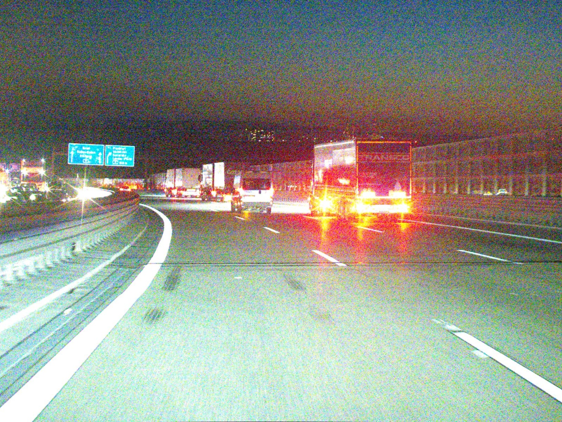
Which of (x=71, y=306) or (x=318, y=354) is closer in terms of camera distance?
(x=318, y=354)

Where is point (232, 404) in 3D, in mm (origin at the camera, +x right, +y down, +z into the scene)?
(-363, 1428, 8936)

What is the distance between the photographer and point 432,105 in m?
53.1

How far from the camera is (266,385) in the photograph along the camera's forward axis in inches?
386

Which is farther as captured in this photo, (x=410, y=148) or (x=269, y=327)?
(x=410, y=148)

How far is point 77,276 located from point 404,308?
6.87 metres

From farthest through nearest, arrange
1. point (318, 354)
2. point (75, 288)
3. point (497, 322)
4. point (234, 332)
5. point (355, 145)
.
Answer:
point (355, 145) → point (75, 288) → point (497, 322) → point (234, 332) → point (318, 354)

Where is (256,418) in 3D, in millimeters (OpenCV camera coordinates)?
(-172, 1430, 8372)

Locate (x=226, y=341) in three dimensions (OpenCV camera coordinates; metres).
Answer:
(-0.57, 1.36, 12.67)

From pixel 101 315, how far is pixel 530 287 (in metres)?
7.92

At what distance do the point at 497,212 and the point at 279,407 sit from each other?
5067 centimetres

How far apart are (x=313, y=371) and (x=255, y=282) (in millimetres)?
10814

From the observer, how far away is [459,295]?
62.0 ft

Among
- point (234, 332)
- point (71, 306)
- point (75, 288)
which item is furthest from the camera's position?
point (75, 288)

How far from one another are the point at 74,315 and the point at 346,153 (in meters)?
45.1

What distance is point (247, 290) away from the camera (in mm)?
19520

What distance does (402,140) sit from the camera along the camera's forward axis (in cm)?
5328

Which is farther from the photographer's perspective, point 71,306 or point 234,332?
point 71,306

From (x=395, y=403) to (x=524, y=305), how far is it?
8480 millimetres

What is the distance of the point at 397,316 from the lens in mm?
15331

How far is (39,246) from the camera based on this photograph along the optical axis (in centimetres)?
1739

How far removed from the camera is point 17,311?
48.0 feet

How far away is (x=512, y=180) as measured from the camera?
59090mm
